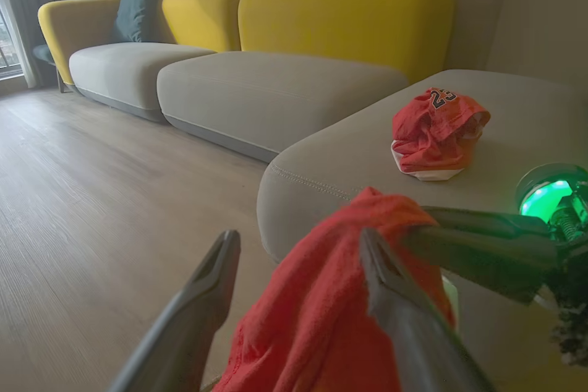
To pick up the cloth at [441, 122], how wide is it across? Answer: The cloth at [441, 122]: about 0.14 m.
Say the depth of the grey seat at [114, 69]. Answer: I'd estimate 1.68 m.
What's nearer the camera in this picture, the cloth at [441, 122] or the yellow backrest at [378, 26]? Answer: The cloth is closer to the camera.
